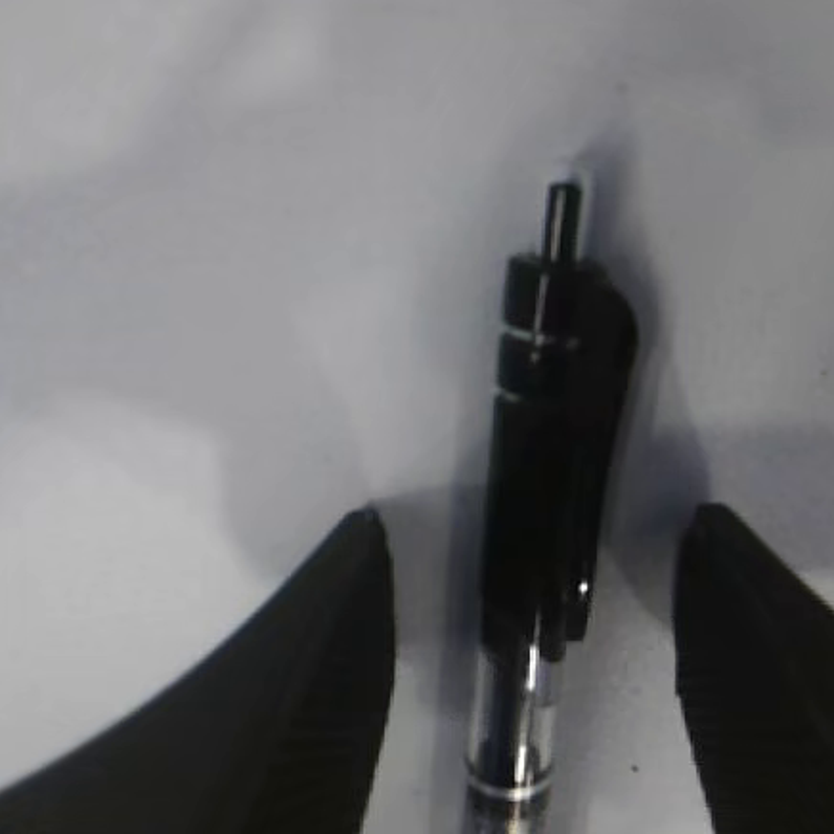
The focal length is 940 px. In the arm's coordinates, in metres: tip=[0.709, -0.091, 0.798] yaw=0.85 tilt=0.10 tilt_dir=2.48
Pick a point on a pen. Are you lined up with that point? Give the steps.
Pen: pixel (567, 347)
Spot straight below the gripper: (530, 534)
Error right in the image ≈ 0.004 m
Error up in the image ≈ 0.029 m
Image right, in the arm's axes = (cos(yaw), sin(yaw)) = (cos(0.85), sin(0.85)) = (0.660, 0.751)
Image up, in the arm's axes = (-sin(yaw), cos(yaw)) = (-0.751, 0.660)
Move = error right × image right + error up × image up = 0.004 × (0.660, 0.751) + 0.029 × (-0.751, 0.660) = (-0.019, 0.022) m
Target = tip + move = (0.709, -0.091) + (-0.019, 0.022) = (0.690, -0.069) m
Distance to move = √((-0.019)² + 0.022²) = 0.029 m
Lined up (within 0.02 m)? 0.029 ≥ 0.02, so no
